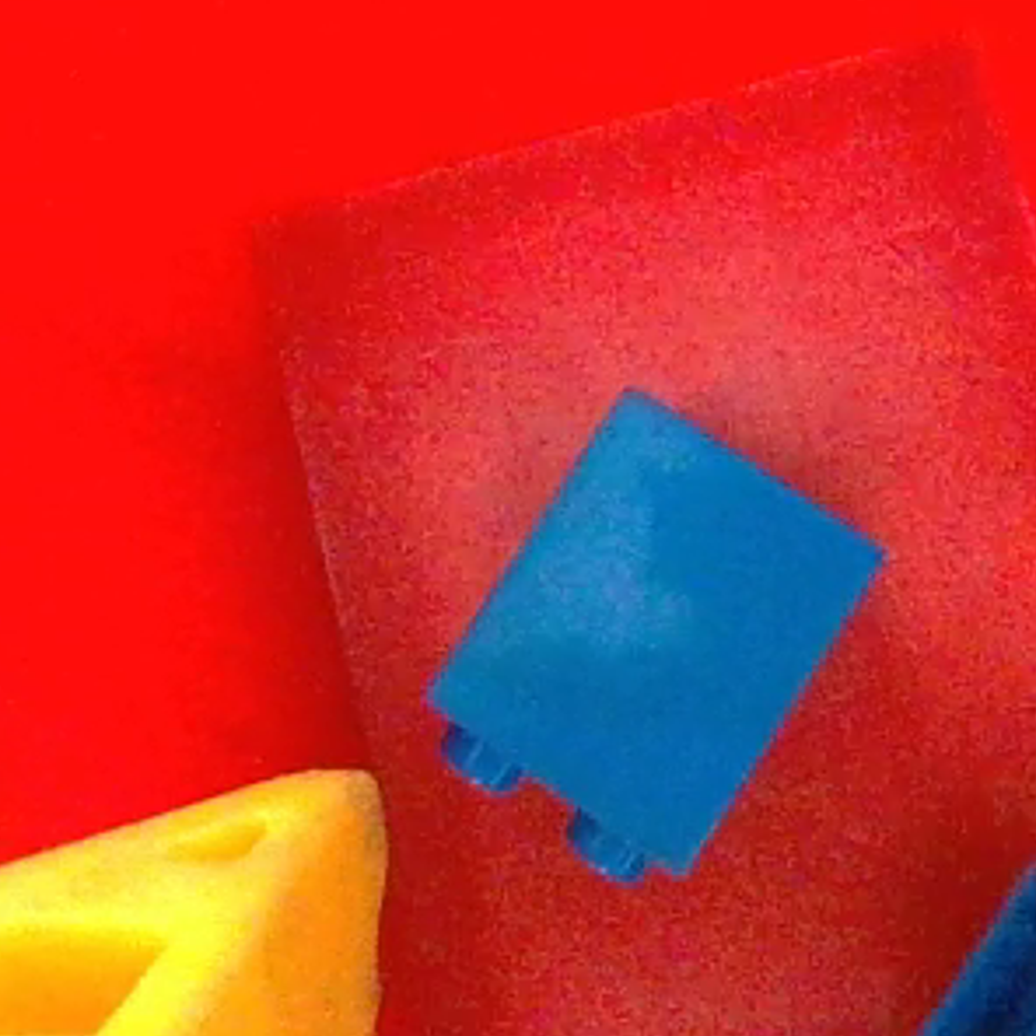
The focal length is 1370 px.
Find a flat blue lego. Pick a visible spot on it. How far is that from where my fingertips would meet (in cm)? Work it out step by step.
Where the fingertips would meet: at (719, 839), depth ≈ 9.3 cm
Flat blue lego: at (652, 628), depth ≈ 13.8 cm
Ahead = object depth - fingertip depth = 13.8 - 9.3 = 4.5 cm
Right of the fingertips ≈ -0.7 cm
Down from the fingertips ≈ -0.5 cm
Straight-line distance = sqrt(ahead^2 + right^2 + down^2) = sqrt(4.5^2 + (-0.7)^2 + (-0.5)^2) = 4.6 cm
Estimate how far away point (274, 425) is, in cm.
17.0
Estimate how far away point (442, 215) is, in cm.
17.9
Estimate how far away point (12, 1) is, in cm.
10.9
